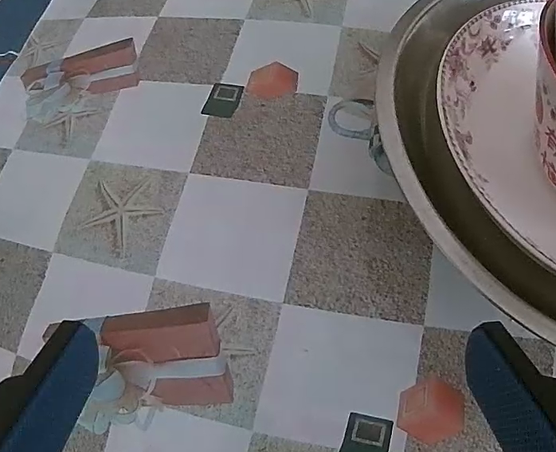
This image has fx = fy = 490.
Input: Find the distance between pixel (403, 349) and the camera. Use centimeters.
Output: 21 centimetres
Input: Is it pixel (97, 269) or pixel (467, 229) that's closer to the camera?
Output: pixel (467, 229)
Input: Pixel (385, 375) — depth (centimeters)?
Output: 21 centimetres
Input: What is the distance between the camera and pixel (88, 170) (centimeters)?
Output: 27 centimetres
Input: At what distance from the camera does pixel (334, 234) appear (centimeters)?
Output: 24 centimetres
